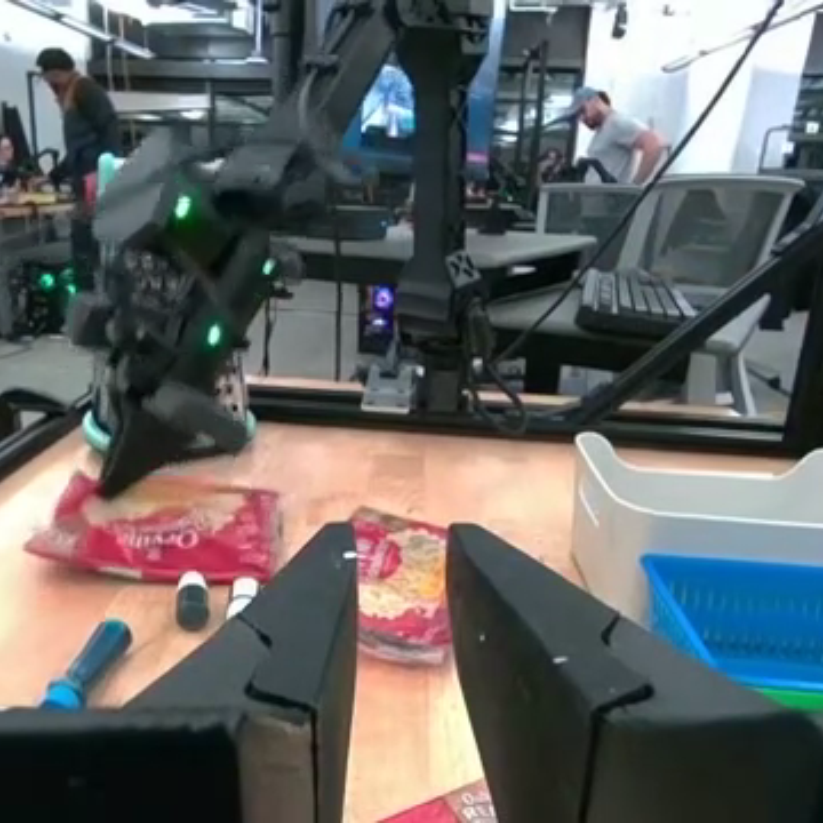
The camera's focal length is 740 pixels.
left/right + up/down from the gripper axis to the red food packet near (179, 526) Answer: The in-plane displacement from the gripper axis to the red food packet near (179, 526) amounts to 11.5 cm to the left and 18.6 cm down.
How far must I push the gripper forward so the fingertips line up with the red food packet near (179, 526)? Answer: The along-axis distance from the fingertips to the red food packet near (179, 526) works out to 35.3 cm.
